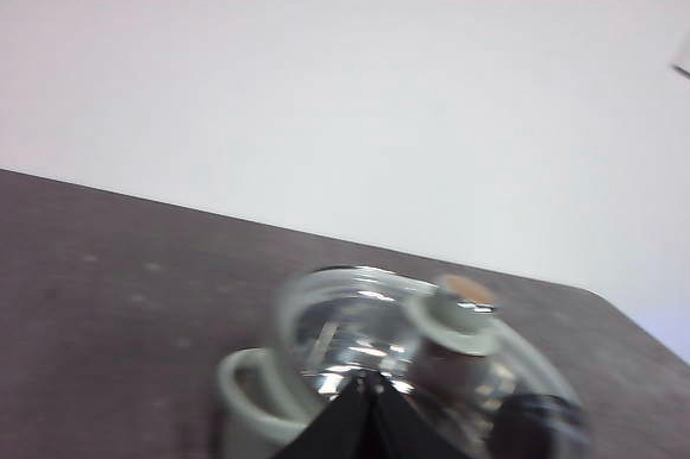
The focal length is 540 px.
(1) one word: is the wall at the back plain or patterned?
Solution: plain
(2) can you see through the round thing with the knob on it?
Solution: yes, it's clear
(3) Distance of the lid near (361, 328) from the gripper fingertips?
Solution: approximately 329 mm
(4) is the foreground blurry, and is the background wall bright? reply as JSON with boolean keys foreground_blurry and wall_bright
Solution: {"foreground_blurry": true, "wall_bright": true}
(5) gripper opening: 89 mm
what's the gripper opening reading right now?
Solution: 89 mm
